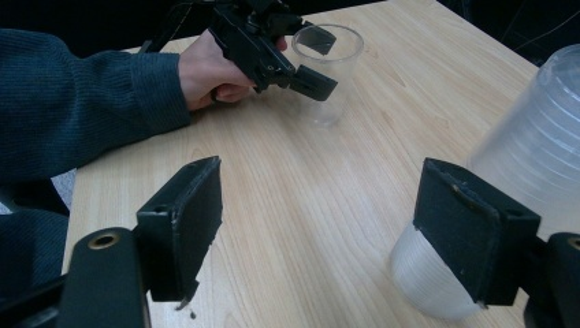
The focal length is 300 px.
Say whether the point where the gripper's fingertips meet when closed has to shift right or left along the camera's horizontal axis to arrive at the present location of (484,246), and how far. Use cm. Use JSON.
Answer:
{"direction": "right", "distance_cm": 3.8}

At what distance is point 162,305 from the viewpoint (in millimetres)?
229

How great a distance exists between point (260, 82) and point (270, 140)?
0.262ft

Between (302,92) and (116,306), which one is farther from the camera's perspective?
(302,92)

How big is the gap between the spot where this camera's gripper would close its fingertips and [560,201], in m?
0.097

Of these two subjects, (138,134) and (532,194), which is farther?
(138,134)

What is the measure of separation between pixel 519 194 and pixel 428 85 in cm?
30.8

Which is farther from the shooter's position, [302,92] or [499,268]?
[302,92]

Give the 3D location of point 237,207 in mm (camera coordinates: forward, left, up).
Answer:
(282, 49, -41)

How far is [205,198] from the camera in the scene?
87 millimetres

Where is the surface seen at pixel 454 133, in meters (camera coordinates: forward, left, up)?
(0.338, -0.189, 0.035)

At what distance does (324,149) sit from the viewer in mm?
325

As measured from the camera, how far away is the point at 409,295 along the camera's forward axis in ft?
0.720

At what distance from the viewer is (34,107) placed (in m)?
0.270

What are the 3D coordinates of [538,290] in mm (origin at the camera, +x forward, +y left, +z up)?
(65, -54, -28)

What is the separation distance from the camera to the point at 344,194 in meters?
0.289

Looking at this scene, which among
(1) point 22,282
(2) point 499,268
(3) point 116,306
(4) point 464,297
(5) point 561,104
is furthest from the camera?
(1) point 22,282

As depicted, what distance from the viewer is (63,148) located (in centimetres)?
29.4

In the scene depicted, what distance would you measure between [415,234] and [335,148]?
15.0 centimetres

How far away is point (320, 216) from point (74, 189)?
0.252 m

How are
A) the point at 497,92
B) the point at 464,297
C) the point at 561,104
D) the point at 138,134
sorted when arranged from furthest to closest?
the point at 497,92
the point at 138,134
the point at 464,297
the point at 561,104

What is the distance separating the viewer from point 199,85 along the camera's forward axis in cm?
31.1

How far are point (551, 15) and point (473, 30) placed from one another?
3.523 feet

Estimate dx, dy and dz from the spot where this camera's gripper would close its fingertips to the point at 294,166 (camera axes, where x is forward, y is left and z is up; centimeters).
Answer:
(19.9, 0.3, 0.4)

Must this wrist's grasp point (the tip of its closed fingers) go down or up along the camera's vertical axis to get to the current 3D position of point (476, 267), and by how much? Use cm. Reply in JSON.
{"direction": "down", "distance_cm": 1.9}

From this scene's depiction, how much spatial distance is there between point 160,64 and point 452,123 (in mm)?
330

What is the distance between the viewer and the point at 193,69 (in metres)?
0.303
